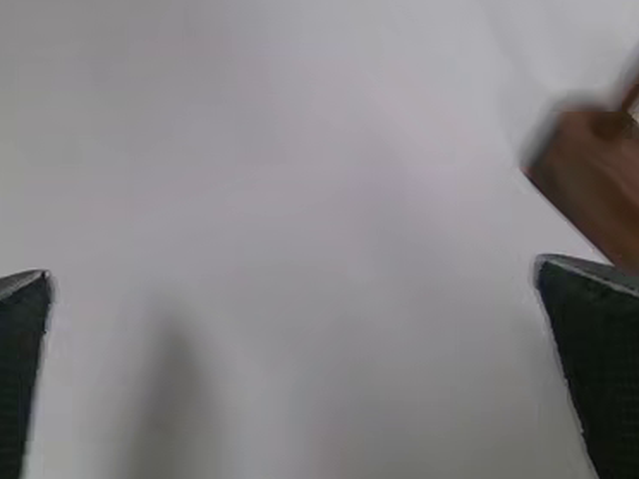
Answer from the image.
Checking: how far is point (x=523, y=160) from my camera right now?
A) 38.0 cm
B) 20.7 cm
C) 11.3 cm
B
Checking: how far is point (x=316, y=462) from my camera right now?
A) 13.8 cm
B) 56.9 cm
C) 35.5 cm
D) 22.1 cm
A
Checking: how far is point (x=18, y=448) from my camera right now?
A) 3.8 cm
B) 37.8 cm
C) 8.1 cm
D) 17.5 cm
C
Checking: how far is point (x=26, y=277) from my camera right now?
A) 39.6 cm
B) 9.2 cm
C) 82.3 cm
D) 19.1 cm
B
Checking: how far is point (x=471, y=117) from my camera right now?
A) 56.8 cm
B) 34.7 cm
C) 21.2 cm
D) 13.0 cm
C
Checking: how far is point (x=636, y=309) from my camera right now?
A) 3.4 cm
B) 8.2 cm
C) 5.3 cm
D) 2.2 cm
B
